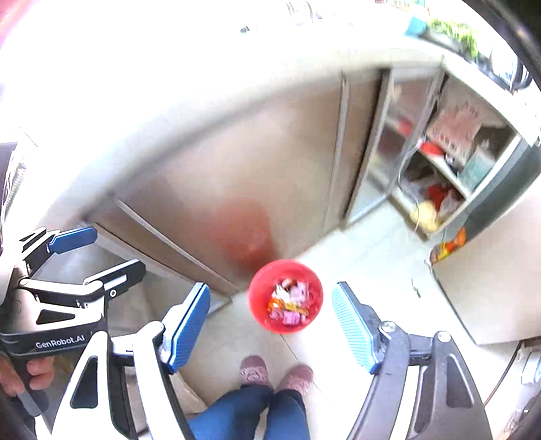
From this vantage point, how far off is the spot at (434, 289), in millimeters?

682 millimetres.

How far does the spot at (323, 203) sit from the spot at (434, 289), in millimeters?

679 millimetres.

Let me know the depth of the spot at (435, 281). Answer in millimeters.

695 millimetres.

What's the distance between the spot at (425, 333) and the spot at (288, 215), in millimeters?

774 millimetres.

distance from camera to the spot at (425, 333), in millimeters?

612 millimetres.

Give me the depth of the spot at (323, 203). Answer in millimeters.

573 millimetres.

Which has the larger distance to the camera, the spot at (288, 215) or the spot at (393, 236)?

The spot at (393, 236).

